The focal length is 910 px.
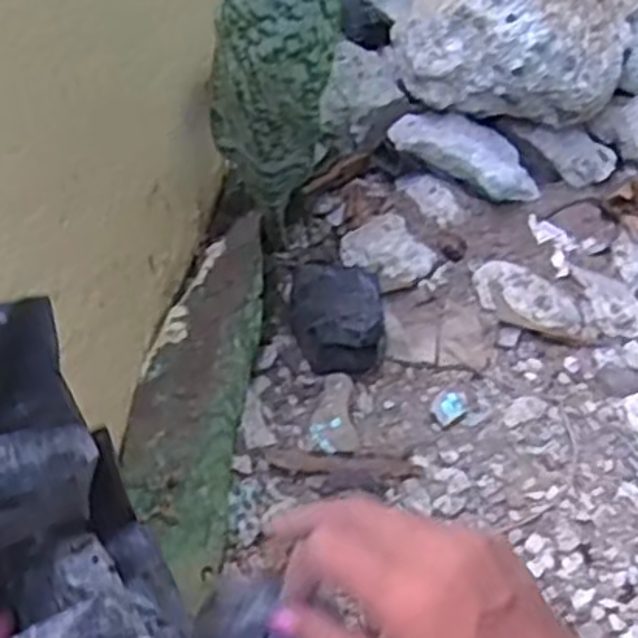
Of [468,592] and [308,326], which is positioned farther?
[308,326]

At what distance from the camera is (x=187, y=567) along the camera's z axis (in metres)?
0.610

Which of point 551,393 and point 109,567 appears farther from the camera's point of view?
point 551,393

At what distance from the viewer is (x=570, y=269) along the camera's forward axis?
0.875 m

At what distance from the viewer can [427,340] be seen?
32.15 inches

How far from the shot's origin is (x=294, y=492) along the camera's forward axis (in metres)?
0.684

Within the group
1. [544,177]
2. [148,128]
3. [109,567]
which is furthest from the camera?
[544,177]

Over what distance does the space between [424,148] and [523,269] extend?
16.6 centimetres

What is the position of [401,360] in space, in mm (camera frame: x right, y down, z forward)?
(72, 37, 799)

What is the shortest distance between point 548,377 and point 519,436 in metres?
0.079

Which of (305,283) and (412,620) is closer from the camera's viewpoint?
(412,620)

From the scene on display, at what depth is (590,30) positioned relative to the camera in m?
0.852

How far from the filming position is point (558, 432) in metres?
0.745

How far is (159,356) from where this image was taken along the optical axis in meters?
0.730

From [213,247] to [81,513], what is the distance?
1.818ft

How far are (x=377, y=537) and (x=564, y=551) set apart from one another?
373 millimetres

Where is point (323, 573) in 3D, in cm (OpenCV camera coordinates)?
(0.2, 9.1, 32.4)

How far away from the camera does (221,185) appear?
0.936 meters

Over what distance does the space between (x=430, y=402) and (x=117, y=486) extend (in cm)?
45.7

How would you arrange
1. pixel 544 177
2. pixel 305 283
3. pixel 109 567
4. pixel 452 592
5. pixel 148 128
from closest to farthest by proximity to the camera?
pixel 109 567 < pixel 452 592 < pixel 148 128 < pixel 305 283 < pixel 544 177

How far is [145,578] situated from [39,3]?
14.17 inches

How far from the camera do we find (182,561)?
0.611 meters

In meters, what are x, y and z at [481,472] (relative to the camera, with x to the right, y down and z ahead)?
(0.128, 0.121, 0.710)
